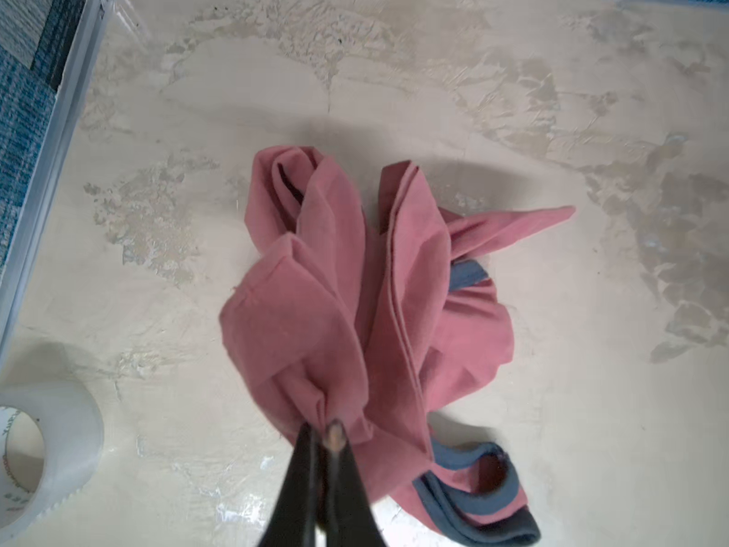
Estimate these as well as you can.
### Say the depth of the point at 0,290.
Approx. 284 mm

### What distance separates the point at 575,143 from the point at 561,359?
Approx. 191 mm

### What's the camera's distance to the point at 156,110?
Approx. 284 mm

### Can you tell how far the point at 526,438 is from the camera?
Approx. 278 mm

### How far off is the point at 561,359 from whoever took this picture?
Approx. 290 mm

